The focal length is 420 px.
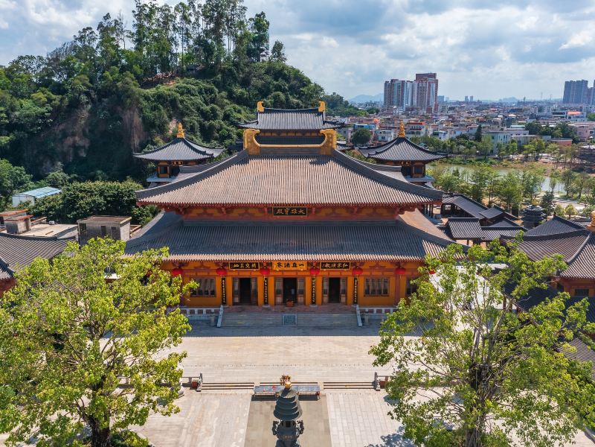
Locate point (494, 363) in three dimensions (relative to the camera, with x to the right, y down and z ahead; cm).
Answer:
(552, 391, 1184)

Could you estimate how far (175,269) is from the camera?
76.2 feet

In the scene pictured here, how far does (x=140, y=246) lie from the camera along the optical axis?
23.0 meters

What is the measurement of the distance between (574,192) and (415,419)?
234 ft

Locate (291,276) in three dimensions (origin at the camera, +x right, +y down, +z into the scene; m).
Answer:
(-0.36, 3.00, 23.84)

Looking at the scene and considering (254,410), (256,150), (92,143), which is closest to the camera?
(254,410)

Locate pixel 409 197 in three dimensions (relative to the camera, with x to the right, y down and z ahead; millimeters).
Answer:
(6205, -1422, 23391)

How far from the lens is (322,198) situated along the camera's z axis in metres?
23.7

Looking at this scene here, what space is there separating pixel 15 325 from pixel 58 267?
2.34 m

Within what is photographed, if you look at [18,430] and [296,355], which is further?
[296,355]

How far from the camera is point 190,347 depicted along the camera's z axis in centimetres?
2059

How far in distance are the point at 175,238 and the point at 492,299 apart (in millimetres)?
16996

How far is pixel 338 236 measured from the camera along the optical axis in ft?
78.1

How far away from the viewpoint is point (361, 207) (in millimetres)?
24172

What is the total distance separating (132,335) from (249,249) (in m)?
11.5

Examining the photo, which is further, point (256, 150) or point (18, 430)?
point (256, 150)

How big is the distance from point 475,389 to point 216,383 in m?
10.5

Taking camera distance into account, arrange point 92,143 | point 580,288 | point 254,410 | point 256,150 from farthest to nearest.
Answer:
point 92,143 > point 256,150 > point 580,288 > point 254,410

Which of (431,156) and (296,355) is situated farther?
(431,156)

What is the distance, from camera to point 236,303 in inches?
957

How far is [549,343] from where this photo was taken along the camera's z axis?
35.3 feet

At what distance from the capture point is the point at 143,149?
69.6 m

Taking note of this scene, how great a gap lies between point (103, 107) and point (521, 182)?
68.8 metres
